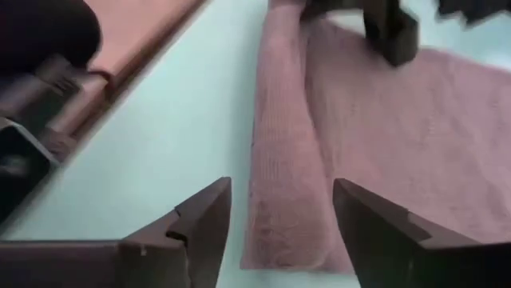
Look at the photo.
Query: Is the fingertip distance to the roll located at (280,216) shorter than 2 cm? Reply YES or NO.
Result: NO
